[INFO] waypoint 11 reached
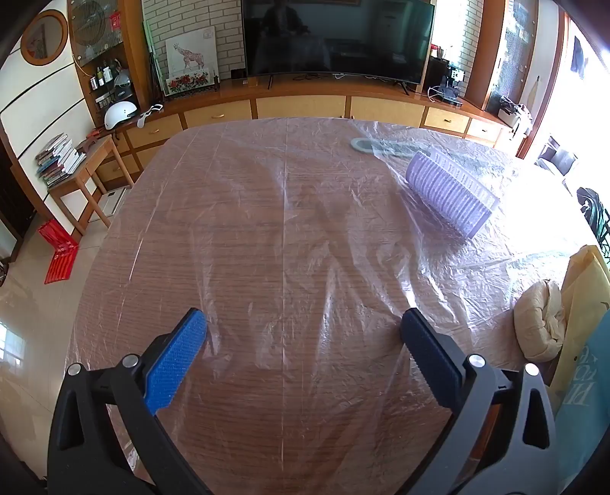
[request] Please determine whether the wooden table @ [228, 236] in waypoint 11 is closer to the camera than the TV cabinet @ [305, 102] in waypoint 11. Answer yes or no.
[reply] Yes.
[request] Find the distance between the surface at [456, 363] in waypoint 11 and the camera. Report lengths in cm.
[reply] 6.1 cm.
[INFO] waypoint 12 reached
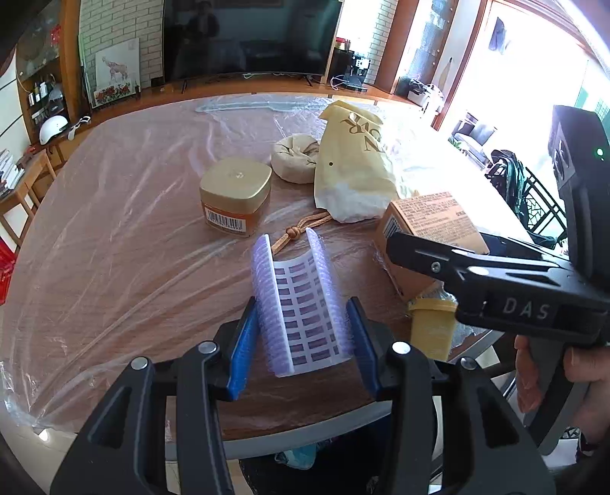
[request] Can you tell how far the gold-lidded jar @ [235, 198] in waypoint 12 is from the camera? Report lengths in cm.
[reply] 13.1 cm.
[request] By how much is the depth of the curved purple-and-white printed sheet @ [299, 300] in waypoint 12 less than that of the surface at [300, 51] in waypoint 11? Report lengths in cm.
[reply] 97.5 cm.
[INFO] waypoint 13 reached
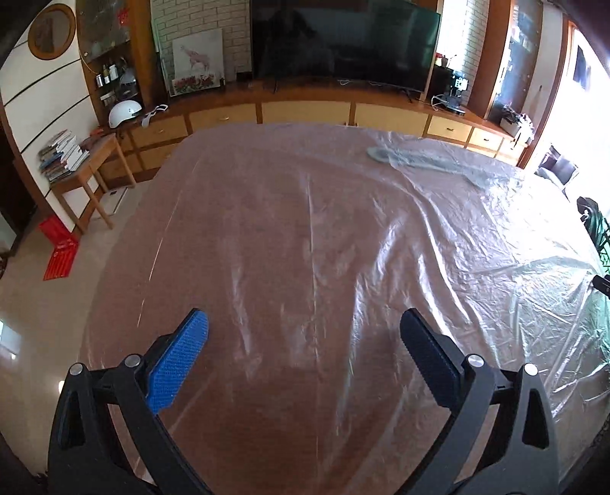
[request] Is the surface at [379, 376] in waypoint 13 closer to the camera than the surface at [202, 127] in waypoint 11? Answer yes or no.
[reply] Yes.
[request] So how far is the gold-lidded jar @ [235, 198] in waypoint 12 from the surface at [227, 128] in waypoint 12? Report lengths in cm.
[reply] 17.5 cm.
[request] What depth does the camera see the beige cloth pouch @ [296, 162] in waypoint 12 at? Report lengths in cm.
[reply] 18.5 cm.
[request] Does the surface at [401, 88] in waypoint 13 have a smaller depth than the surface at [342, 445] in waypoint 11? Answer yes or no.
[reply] No.
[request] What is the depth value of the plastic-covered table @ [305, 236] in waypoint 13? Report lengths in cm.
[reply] 14.2 cm.
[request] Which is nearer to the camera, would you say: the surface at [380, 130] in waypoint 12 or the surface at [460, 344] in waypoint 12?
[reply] The surface at [460, 344] in waypoint 12.
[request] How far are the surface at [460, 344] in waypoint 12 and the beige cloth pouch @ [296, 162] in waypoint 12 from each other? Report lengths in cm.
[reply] 19.4 cm.
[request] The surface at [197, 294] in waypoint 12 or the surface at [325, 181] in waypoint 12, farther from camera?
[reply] The surface at [325, 181] in waypoint 12.
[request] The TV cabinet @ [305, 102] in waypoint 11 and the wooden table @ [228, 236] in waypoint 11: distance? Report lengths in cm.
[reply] 137.3 cm.
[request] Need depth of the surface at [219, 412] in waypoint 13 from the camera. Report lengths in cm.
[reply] 8.1 cm.
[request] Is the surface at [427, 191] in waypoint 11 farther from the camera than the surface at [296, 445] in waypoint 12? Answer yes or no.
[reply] Yes.
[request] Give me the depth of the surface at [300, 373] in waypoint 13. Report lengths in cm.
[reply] 9.6 cm.
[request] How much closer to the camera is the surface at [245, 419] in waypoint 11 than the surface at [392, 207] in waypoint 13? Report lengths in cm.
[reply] 8.3 cm.
